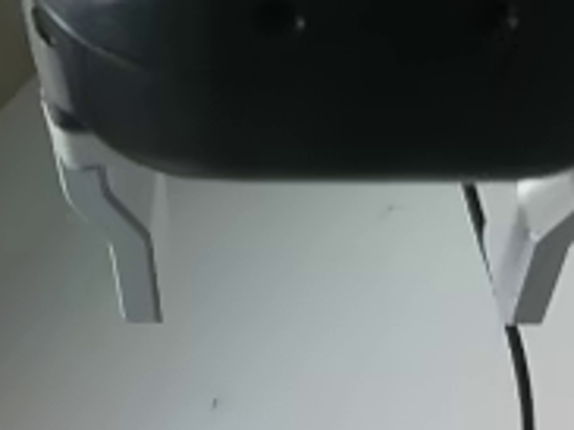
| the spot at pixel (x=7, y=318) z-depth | 169.8cm. |
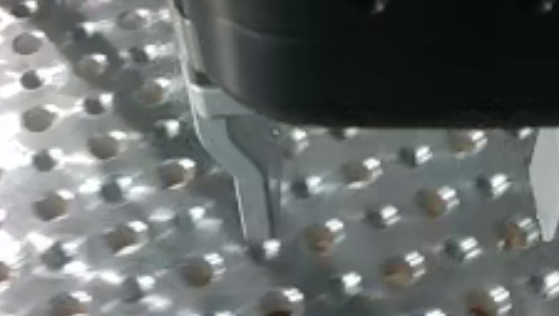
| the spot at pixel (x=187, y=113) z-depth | 19.8cm. |
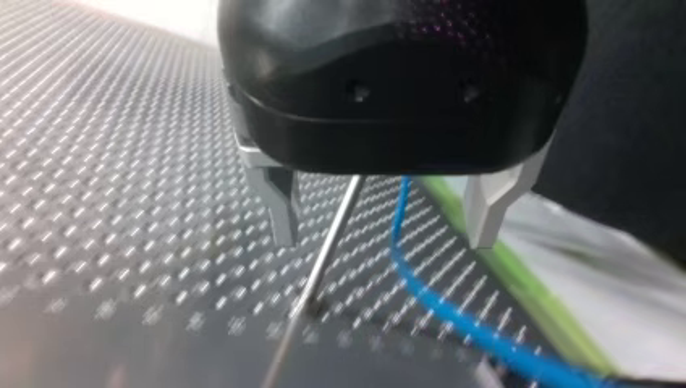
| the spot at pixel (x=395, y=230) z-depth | 42.0cm. |
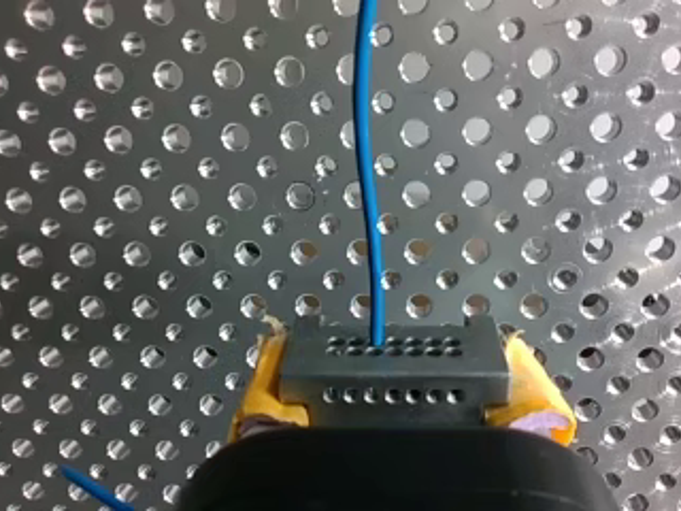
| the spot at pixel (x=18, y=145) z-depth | 23.0cm. |
